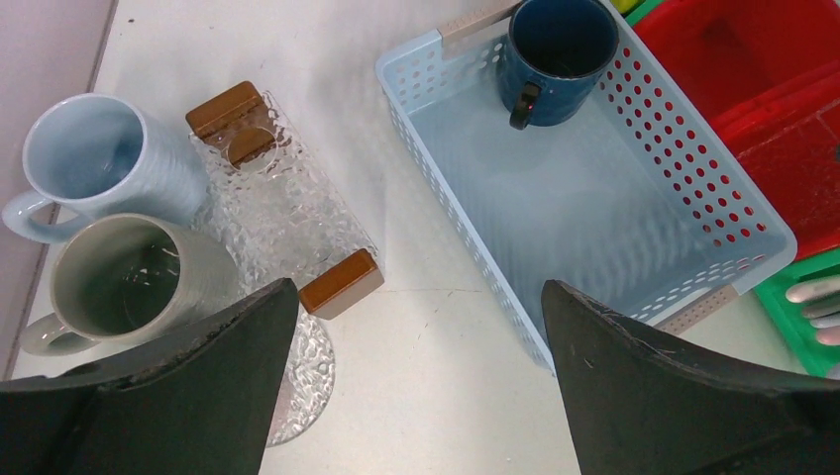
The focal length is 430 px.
How much does the wrist need to advance for the fingertips to be even with the dark blue mug near (554, 45)? Tell me briefly.
About 0.317 m, forward only.
Is the light blue basket near (594, 198) within a radius of 0.7 m around the gripper fingertips? True or false?
true
to reach the dark blue mug near (554, 45) do the jaws go right? True or false?
true
if the hand moves 0.1 m straight ahead, does it still fall short of the pale blue mug near (100, 159)
True or false?
true
